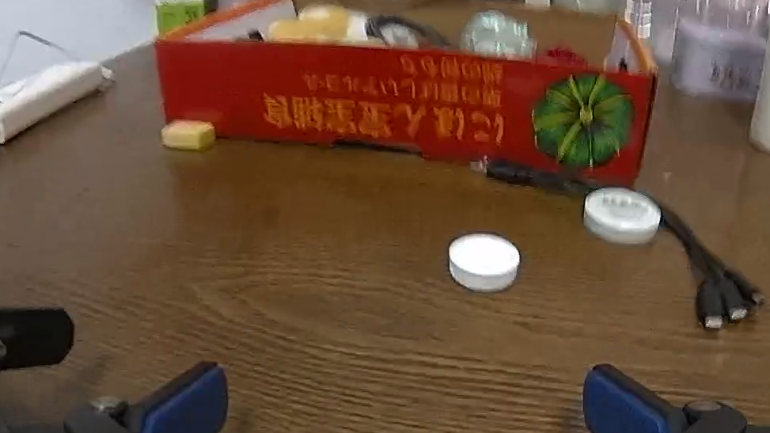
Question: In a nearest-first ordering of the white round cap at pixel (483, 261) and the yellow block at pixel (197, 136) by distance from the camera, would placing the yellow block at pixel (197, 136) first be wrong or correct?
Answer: wrong

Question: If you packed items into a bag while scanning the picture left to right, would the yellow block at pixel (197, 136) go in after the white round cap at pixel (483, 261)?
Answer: no

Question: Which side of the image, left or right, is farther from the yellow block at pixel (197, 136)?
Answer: right

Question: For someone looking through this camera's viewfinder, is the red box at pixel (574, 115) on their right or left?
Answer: right

